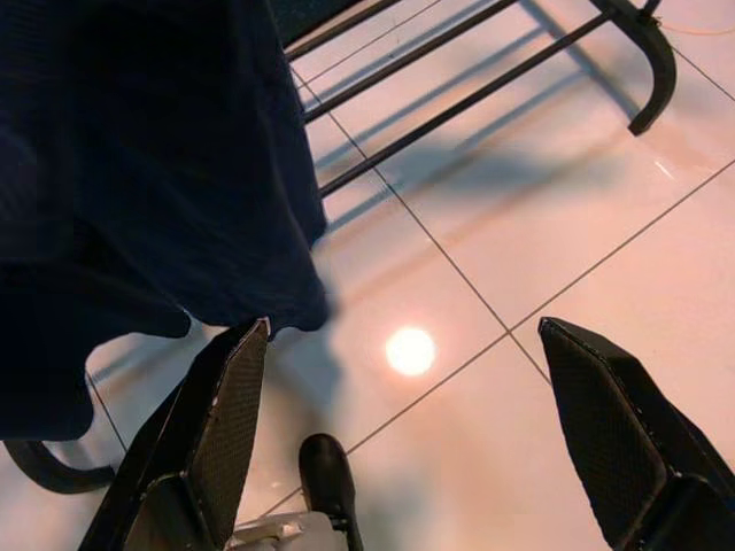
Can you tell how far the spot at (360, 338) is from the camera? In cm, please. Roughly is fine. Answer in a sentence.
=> Along the camera's viewing axis, the spot at (360, 338) is 68 cm out.
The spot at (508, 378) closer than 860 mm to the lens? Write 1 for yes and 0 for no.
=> 1
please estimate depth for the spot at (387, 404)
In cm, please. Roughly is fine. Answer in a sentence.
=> Looking through the camera, the spot at (387, 404) is about 65 cm away.
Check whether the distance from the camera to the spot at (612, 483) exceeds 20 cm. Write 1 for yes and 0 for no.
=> 0
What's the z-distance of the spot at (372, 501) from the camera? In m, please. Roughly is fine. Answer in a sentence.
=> From where the picture was taken, the spot at (372, 501) is about 0.61 m away.
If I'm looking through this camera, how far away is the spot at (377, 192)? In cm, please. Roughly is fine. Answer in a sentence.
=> From where the picture was taken, the spot at (377, 192) is about 75 cm away.
